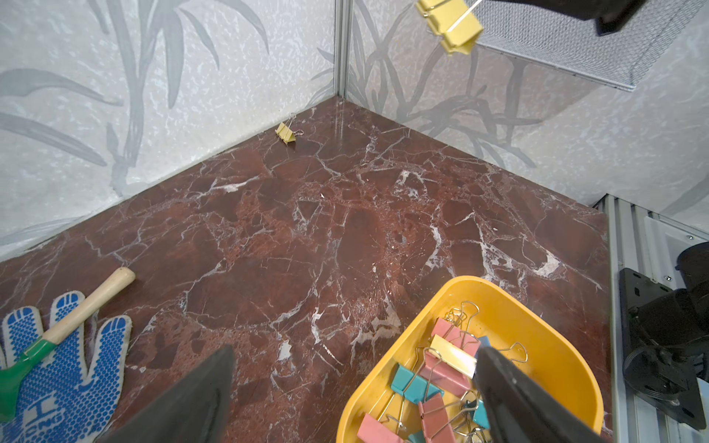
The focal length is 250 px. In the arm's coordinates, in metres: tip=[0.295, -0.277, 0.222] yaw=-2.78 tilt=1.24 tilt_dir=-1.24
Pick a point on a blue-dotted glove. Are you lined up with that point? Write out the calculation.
Blue-dotted glove: pixel (67, 400)
Going straight down, the gripper lands at: (338, 423)
Error right in the image ≈ -0.260 m
Error up in the image ≈ 0.020 m
Image right, in the arm's axes = (cos(yaw), sin(yaw)) = (cos(-2.78), sin(-2.78)) = (-0.935, -0.354)
Image up, in the arm's axes = (-sin(yaw), cos(yaw)) = (0.354, -0.935)
Move = error right × image right + error up × image up = -0.260 × (-0.935, -0.354) + 0.020 × (0.354, -0.935) = (0.250, 0.073) m
New position = tip + move = (0.295, -0.277) + (0.250, 0.073) = (0.545, -0.204) m
Distance to move = √(0.250² + 0.073²) = 0.260 m
Lined up (within 0.02 m)? 0.260 ≥ 0.02, so no
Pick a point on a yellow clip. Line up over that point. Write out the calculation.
Yellow clip: pixel (459, 360)
Going straight down, the gripper lands at: (338, 423)
Error right in the image ≈ 0.133 m
Error up in the image ≈ 0.057 m
Image right, in the arm's axes = (cos(yaw), sin(yaw)) = (cos(-2.78), sin(-2.78)) = (-0.935, -0.354)
Image up, in the arm's axes = (-sin(yaw), cos(yaw)) = (0.354, -0.935)
Move = error right × image right + error up × image up = 0.133 × (-0.935, -0.354) + 0.057 × (0.354, -0.935) = (-0.104, -0.100) m
New position = tip + move = (0.295, -0.277) + (-0.104, -0.100) = (0.191, -0.377) m
Distance to move = √((-0.104)² + (-0.100)²) = 0.144 m
Lined up before moving (within 0.02 m)? 0.144 ≥ 0.02, so no
